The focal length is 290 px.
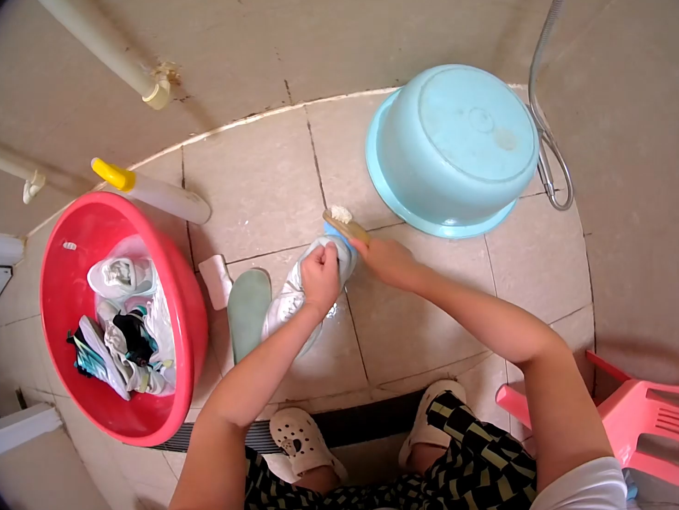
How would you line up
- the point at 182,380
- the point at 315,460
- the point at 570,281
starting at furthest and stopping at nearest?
the point at 570,281 > the point at 315,460 > the point at 182,380

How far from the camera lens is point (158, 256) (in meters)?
0.38

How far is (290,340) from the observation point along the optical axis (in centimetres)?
39.1

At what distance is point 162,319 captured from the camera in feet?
1.52

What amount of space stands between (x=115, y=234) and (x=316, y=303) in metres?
0.56

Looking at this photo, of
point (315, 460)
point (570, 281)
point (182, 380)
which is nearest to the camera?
point (182, 380)

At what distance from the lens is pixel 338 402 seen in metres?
0.56

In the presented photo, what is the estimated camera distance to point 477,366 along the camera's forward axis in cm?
55.1

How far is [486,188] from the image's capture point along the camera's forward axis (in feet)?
1.33

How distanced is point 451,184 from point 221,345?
1.826ft

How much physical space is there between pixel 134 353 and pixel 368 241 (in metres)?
0.52

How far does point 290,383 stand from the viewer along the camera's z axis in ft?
1.84

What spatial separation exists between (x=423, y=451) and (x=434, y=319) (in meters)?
0.28

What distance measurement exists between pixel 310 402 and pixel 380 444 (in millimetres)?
193

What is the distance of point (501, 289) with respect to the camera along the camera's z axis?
55.8cm

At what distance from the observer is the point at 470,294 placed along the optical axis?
0.32 metres

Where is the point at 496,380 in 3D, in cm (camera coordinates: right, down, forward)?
(36.5, 29.9, 54.9)

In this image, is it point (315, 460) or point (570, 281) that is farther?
point (570, 281)

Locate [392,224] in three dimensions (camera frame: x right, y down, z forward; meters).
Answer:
(0.106, -0.061, 0.561)

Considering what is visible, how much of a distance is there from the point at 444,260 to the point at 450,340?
6.86 inches

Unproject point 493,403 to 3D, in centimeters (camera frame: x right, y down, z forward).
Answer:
(35.9, 35.9, 54.0)

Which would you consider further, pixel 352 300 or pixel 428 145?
pixel 352 300
